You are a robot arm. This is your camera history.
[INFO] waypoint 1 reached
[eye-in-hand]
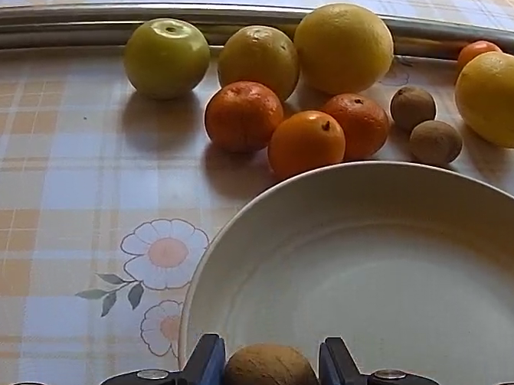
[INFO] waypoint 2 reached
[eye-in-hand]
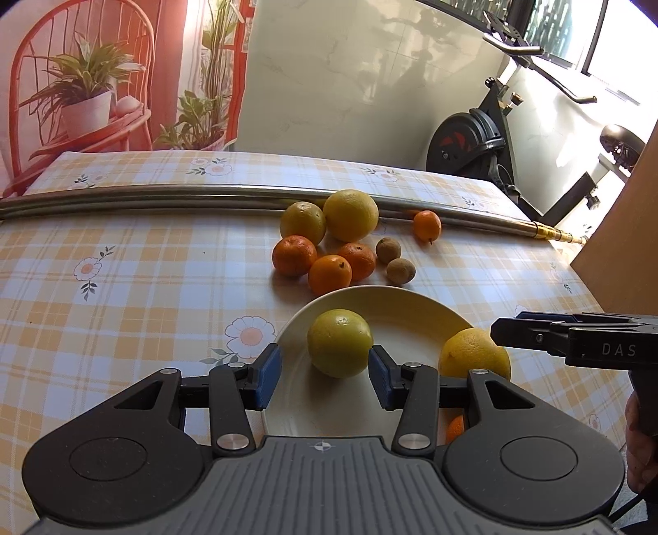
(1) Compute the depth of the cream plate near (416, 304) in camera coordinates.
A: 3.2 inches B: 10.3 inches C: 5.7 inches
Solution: B
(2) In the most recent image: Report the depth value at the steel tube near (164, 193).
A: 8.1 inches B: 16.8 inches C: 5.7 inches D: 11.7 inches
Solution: D
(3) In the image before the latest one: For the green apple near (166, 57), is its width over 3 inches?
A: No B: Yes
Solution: A
